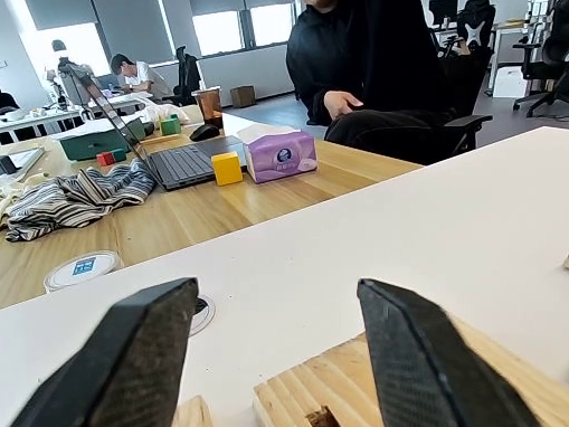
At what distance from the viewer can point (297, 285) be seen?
11.92 inches

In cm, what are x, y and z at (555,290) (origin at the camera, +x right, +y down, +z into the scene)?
(20.4, 5.9, 26.0)

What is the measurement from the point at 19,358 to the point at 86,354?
0.943 feet

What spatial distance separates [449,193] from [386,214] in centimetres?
9.0

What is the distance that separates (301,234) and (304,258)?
5.1 cm

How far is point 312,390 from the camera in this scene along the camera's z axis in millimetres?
178

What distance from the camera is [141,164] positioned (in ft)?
2.33

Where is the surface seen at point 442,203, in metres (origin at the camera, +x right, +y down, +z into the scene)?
(0.185, -0.010, 0.412)

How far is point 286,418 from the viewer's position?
0.542 ft

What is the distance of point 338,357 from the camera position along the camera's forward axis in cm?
19.6

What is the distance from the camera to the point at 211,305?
11.45 inches

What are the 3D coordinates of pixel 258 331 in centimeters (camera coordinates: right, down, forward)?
(-2.0, 9.3, 25.6)

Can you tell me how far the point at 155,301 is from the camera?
71 millimetres

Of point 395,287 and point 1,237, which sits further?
point 1,237

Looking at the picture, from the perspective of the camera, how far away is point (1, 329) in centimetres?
29.3

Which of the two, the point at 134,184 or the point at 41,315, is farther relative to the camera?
the point at 134,184

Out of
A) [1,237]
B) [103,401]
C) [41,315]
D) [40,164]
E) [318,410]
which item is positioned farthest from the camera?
[40,164]

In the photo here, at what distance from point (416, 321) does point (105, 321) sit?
0.06 meters

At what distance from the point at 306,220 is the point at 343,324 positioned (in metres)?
0.18

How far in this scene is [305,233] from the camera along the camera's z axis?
1.276 ft

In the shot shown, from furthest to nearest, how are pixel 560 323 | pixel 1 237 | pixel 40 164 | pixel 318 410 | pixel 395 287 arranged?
pixel 40 164 > pixel 1 237 > pixel 560 323 > pixel 318 410 > pixel 395 287

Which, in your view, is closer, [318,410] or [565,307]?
[318,410]

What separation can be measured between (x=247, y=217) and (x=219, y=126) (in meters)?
0.69
